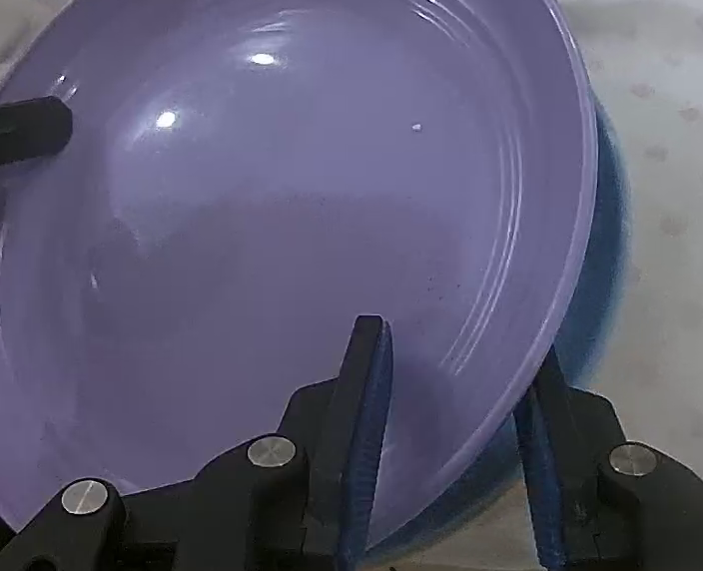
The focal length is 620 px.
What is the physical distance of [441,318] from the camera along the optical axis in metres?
0.13

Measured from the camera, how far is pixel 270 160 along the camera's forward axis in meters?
0.17

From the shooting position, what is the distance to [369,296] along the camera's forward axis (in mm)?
144

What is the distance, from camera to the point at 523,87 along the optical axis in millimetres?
135

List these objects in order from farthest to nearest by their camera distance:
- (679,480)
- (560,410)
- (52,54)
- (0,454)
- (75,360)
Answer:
(52,54) > (75,360) > (0,454) > (560,410) > (679,480)

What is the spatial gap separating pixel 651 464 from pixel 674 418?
91 millimetres

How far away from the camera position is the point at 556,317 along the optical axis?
0.10 meters

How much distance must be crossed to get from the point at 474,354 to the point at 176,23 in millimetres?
153

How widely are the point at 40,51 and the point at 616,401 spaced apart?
0.721 feet

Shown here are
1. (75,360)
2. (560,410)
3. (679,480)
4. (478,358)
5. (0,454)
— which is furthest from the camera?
(75,360)

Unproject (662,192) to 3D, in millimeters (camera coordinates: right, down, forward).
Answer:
(100, -28, 180)

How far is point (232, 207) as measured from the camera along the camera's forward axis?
0.17 m

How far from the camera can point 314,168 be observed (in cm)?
16.3

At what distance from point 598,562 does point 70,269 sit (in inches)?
6.70

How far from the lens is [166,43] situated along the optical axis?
19.6 cm

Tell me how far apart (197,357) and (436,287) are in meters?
0.07

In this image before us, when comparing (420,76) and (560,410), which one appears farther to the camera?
(420,76)

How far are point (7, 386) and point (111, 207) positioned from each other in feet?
0.22

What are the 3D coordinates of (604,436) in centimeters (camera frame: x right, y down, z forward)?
(3.7, 2.4, 8.6)

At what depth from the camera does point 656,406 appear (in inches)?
6.08

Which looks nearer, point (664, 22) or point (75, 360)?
point (75, 360)

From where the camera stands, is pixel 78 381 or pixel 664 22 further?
pixel 664 22

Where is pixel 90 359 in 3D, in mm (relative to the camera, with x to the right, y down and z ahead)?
(-77, 24, 169)
